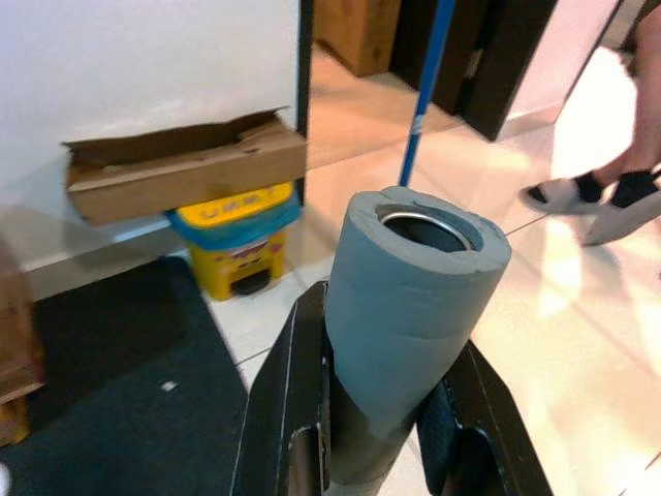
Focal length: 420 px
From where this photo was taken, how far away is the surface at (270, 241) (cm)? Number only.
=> 86.7
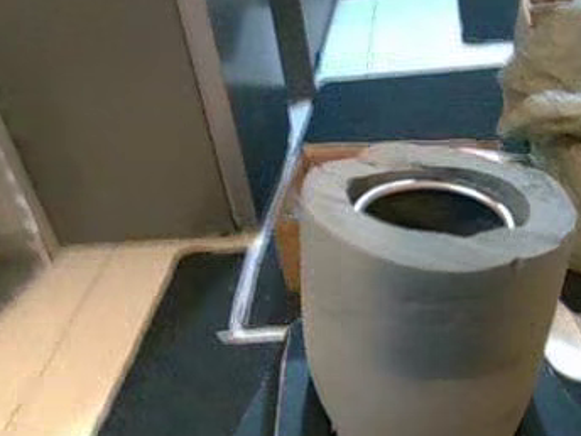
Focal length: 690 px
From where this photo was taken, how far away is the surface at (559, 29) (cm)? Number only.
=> 116.1
